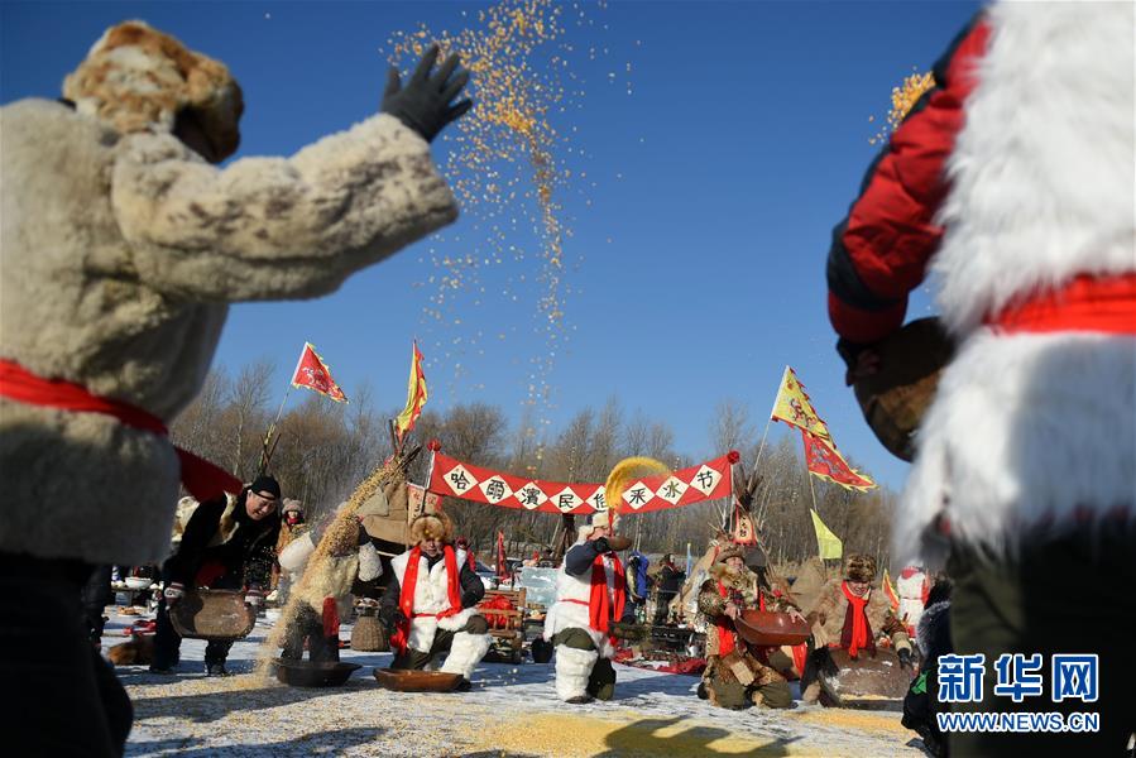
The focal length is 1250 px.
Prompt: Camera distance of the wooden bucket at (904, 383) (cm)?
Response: 198 cm

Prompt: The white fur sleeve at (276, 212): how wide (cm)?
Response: 21 cm

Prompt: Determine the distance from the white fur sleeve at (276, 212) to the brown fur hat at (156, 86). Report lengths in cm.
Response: 35 cm

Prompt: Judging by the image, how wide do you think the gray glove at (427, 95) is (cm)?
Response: 14 cm

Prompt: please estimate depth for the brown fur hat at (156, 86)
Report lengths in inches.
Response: 80 in

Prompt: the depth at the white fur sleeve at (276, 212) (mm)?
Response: 1889 mm

